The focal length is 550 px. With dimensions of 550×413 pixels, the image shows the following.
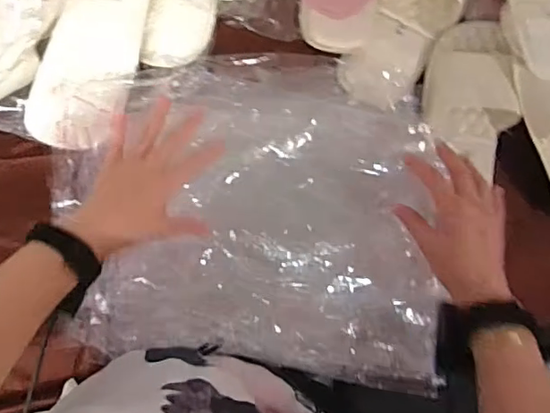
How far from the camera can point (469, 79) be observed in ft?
2.202

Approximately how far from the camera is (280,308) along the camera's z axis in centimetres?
60.2

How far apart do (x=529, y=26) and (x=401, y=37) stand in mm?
131

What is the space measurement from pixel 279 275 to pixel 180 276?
0.357 feet

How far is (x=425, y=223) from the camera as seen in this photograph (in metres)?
0.550

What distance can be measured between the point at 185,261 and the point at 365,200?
21.2cm

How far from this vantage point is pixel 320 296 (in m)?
0.606

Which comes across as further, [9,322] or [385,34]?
[385,34]

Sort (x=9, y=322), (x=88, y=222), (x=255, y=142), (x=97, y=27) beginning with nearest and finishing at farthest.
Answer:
(x=9, y=322) → (x=88, y=222) → (x=97, y=27) → (x=255, y=142)

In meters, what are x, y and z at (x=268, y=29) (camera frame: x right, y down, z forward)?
(-0.011, -0.211, 0.649)

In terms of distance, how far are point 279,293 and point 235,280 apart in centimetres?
5.0

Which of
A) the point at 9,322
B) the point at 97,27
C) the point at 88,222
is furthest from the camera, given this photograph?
the point at 97,27

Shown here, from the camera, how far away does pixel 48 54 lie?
0.549 metres

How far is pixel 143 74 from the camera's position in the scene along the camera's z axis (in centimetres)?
59.7

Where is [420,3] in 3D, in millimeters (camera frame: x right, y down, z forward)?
(173, -250, 690)

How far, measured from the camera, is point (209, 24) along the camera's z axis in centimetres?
62.2

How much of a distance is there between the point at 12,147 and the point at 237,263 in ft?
0.972

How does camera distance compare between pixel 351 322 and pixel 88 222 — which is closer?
pixel 88 222

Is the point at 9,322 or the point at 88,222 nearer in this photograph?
the point at 9,322

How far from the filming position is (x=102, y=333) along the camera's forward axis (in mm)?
560

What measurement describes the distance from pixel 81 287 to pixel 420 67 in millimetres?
454

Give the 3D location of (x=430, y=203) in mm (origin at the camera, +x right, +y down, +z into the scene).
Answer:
(146, -4, 553)

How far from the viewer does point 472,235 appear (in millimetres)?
539
